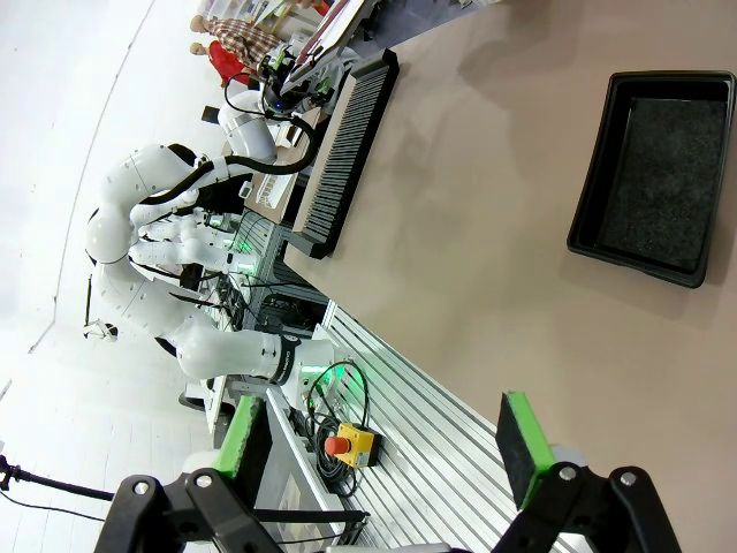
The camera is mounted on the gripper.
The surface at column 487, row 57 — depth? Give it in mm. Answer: 555
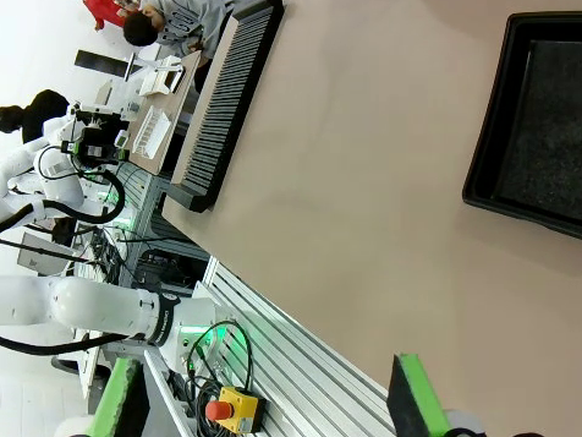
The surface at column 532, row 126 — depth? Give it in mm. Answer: 338
